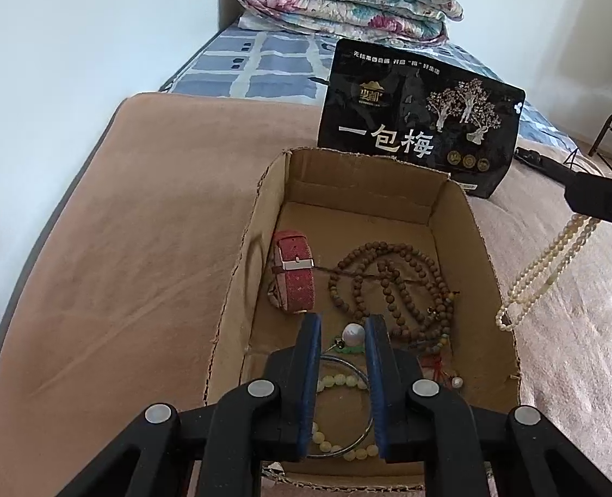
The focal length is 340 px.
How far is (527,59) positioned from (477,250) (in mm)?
1816

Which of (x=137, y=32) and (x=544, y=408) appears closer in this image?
(x=544, y=408)

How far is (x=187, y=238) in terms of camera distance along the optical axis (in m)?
0.289

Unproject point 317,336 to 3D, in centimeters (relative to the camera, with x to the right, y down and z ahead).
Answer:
(0.3, 2.9, 10.7)

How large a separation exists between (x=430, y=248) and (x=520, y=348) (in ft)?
0.430

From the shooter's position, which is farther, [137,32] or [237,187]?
[137,32]

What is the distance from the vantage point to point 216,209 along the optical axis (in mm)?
318

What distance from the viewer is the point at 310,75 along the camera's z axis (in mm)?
621

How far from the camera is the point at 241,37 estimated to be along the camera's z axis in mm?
831

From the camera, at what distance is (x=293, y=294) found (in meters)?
0.213

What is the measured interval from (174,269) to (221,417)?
0.714ft

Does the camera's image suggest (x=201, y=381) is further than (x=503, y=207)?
No

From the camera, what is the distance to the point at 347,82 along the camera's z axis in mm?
320

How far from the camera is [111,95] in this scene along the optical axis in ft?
1.254

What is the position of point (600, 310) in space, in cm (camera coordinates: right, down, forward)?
(34.3, 7.8, 27.7)

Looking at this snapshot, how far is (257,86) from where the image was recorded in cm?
56.3

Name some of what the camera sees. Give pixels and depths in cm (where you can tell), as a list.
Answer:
- small white pearl bead (353, 334): 22.8 cm
- pearl necklace (546, 271)
- red watch strap (293, 271): 21.2 cm
- pale bead bracelet (337, 378)
- open cardboard box (482, 244): 23.5 cm
- brown bead necklace (388, 282)

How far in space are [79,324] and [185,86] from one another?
1.595ft
